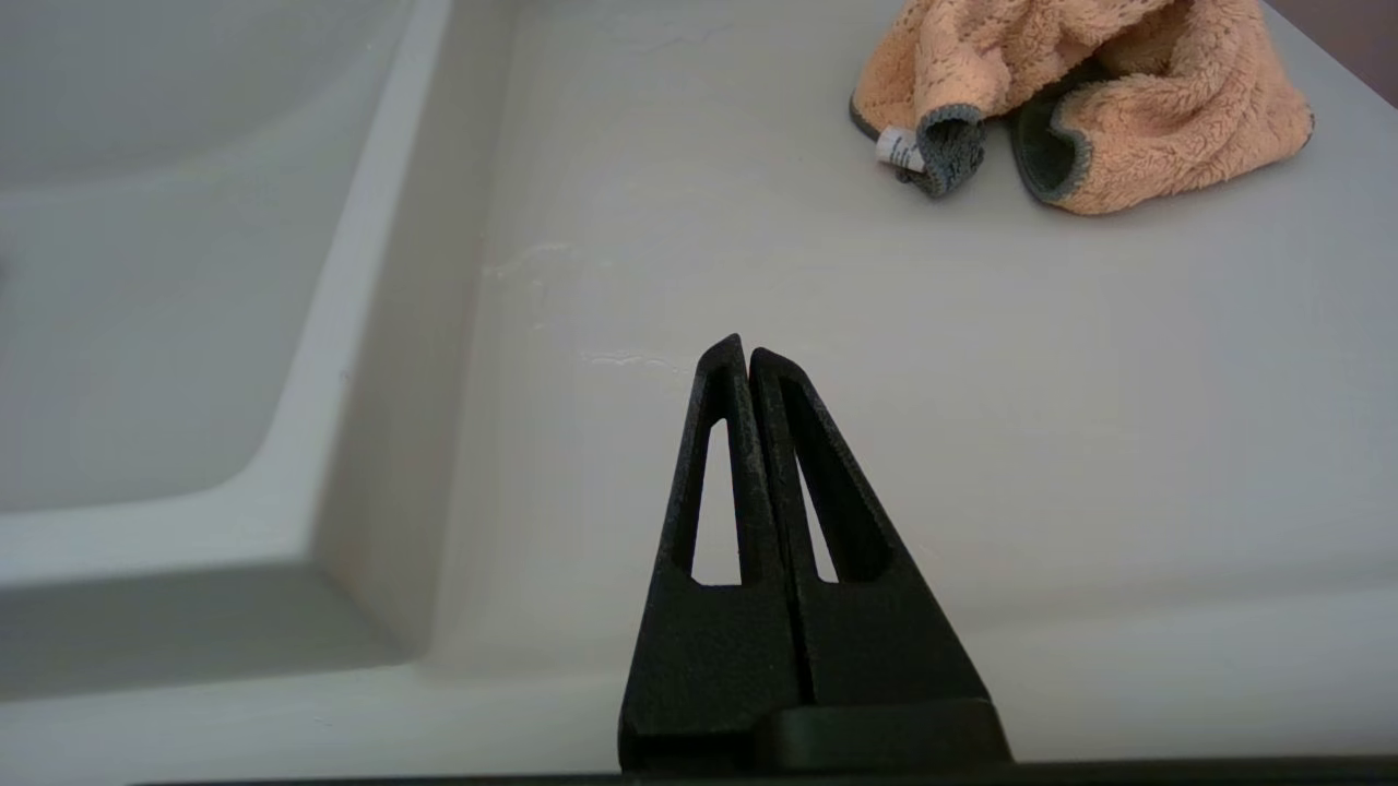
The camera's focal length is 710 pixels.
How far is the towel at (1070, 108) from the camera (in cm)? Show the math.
True span ≈ 16.8 cm
Opposite edges: (851, 108), (1308, 108)
Apparent span = 1308 - 851 = 457 px
Distance = focal length · true span / apparent span = 710 · 16.8 / 457 = 26.1 cm
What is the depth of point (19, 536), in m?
0.15
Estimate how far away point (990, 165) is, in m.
0.28
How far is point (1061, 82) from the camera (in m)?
0.27
